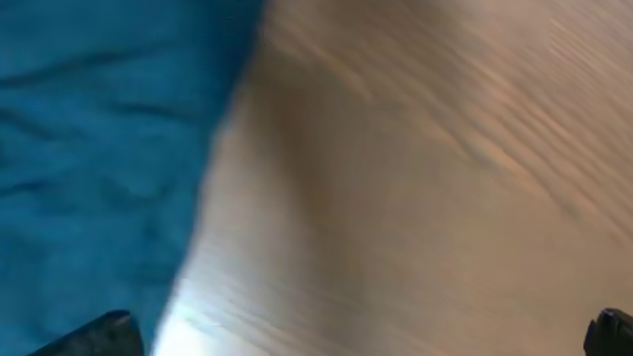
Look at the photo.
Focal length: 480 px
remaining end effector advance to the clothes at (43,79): 18.0 cm
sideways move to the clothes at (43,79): left: 17.6 cm
